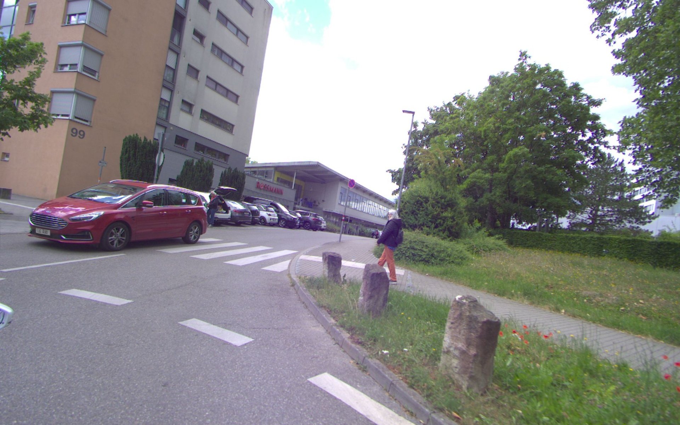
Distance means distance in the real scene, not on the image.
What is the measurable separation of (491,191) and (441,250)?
2013 cm

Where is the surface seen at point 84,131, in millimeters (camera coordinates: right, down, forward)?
(-15525, -5241, 21078)

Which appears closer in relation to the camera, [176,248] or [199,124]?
[176,248]

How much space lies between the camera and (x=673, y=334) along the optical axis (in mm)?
6294

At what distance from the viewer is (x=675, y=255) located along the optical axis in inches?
694

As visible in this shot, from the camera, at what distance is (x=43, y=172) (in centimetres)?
2076

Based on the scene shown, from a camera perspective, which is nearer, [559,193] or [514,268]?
[514,268]

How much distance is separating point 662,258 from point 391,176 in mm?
24258

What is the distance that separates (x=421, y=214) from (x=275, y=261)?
27.1 feet

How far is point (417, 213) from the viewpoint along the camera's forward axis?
15906 millimetres

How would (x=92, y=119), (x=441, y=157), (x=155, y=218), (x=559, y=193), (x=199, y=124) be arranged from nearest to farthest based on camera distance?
(x=155, y=218), (x=441, y=157), (x=92, y=119), (x=559, y=193), (x=199, y=124)

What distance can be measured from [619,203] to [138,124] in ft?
141

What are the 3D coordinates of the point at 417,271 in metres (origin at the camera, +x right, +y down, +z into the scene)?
(2.32, 1.46, 10.76)

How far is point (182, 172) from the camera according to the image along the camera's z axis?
23.8 meters

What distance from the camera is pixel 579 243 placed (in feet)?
68.7

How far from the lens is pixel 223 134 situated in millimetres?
31659

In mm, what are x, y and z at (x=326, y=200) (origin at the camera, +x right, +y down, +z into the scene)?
(-2258, -3127, 52350)

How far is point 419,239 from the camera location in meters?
13.1

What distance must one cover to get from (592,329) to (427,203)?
9.60m

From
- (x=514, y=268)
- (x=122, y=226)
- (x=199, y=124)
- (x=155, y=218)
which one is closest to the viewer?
(x=122, y=226)

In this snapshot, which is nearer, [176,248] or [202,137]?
[176,248]

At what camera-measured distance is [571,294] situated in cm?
880

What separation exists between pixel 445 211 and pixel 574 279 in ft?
20.9
